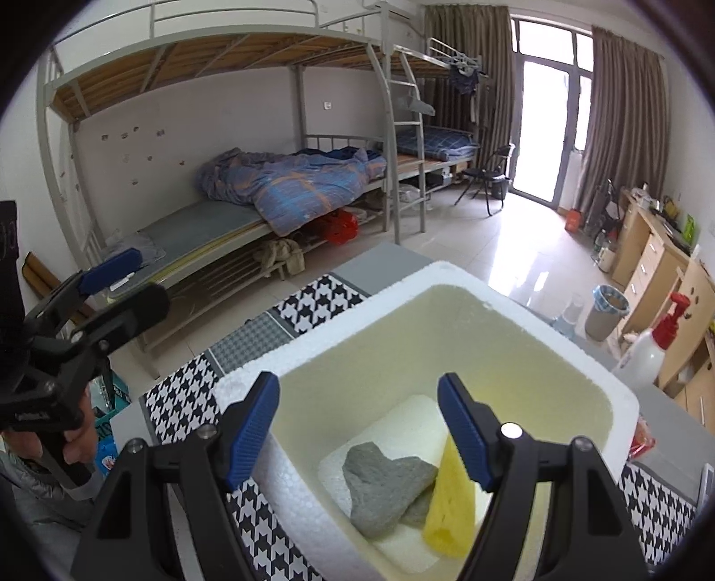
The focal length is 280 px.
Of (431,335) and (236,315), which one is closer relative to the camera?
(431,335)

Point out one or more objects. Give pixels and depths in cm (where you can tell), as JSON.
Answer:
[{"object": "yellow sponge", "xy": [447, 514]}, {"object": "black-and-white houndstooth cloth", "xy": [179, 402], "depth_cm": 27.2}, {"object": "grey sponge", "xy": [384, 487]}, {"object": "open white foam box", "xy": [307, 360], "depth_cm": 14.9}, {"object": "white pump bottle", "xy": [644, 353]}]

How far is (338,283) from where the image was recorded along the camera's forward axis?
0.44 m

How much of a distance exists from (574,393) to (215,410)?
1.117 feet

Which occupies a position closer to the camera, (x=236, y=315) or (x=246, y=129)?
(x=236, y=315)

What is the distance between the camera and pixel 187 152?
1483 mm

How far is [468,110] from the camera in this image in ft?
8.24

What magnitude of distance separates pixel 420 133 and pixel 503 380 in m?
1.98

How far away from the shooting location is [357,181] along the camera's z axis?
1.40 metres

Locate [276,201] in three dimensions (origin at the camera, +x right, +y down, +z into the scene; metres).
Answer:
(-0.388, -0.489, 1.198)

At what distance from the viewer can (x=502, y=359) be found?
170 millimetres

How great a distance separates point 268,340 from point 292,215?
100.0 centimetres

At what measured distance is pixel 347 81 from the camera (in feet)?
7.02

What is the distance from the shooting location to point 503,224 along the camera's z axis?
2297 millimetres

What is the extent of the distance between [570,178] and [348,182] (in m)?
3.02

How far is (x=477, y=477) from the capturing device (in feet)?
0.21

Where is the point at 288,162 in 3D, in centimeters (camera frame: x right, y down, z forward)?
(-41.3, -84.8, 144.0)

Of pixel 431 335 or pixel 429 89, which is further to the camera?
pixel 429 89
